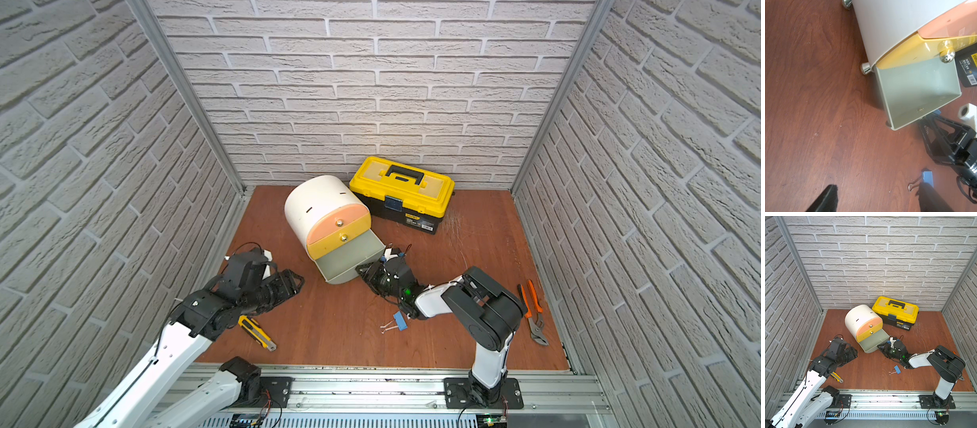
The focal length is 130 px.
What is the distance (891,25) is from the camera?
14.1cm

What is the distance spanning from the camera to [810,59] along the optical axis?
24.5cm

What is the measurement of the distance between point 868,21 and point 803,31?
0.451 feet

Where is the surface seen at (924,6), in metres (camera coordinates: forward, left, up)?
(0.116, -0.047, 0.081)

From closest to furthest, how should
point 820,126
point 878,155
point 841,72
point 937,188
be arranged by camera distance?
point 820,126 < point 841,72 < point 878,155 < point 937,188

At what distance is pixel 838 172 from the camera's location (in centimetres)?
25.3

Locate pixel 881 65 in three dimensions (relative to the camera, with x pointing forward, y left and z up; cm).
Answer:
(18.3, -1.5, 5.1)

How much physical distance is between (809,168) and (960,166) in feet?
0.898

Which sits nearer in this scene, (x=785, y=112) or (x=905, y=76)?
(x=785, y=112)

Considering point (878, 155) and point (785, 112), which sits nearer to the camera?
point (785, 112)

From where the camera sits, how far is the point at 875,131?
29.6 centimetres

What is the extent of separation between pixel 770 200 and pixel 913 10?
0.300 meters

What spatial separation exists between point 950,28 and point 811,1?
0.244 m

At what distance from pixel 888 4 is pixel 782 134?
0.225m

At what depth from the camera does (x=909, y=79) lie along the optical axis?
305 millimetres

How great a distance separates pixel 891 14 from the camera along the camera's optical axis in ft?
0.453

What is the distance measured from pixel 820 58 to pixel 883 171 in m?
0.257

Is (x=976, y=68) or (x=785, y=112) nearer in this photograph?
(x=785, y=112)

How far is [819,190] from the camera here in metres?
0.234

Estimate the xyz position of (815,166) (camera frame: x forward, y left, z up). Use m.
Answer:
(0.235, 0.097, -0.100)

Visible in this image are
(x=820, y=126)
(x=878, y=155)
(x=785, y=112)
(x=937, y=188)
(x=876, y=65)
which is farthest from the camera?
(x=937, y=188)

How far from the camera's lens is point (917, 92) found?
312mm

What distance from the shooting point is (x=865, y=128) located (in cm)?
28.5
